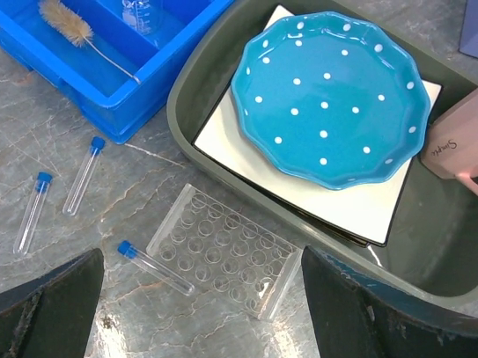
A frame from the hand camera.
how far is the blue cap at pixel column 126, row 248 off the gripper centerline, left or right?
Options: right by 76 millimetres | left by 76 millimetres
left by 76 millimetres
Looking at the image, is the blue dotted plate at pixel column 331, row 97 situated on the gripper's left or right?
Options: right | left
right
You're trying to reach the small brush. Move left or right?
Options: right | left
left
